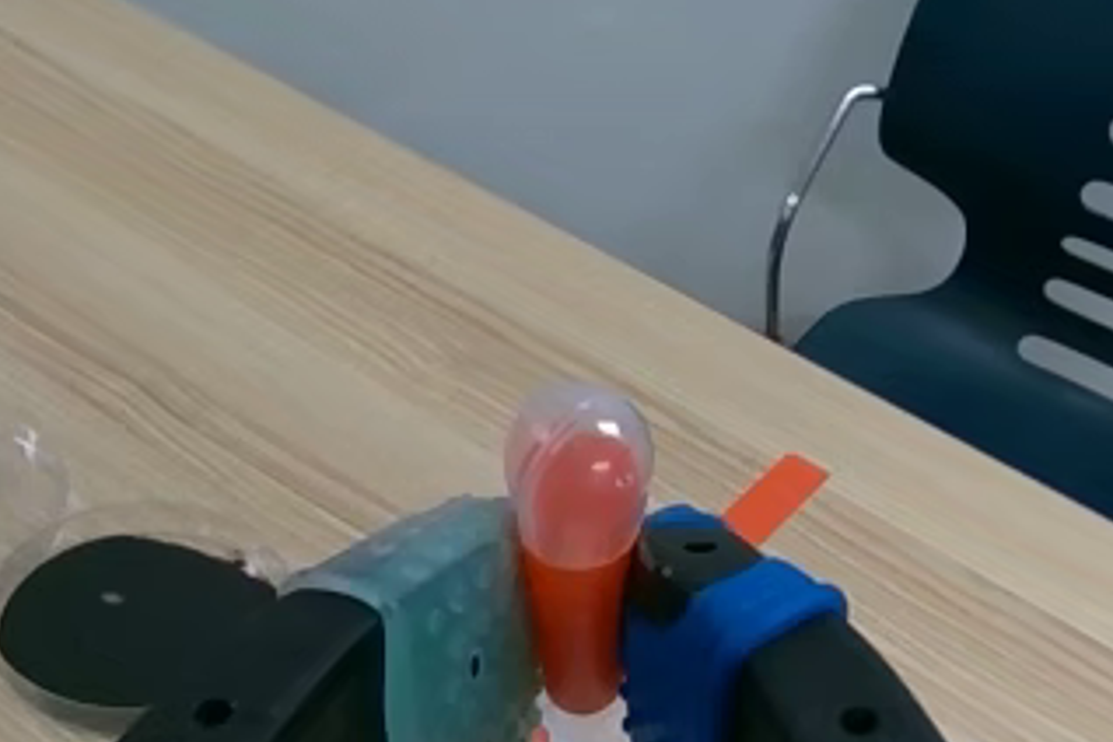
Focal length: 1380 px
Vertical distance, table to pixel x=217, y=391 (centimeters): 0.0
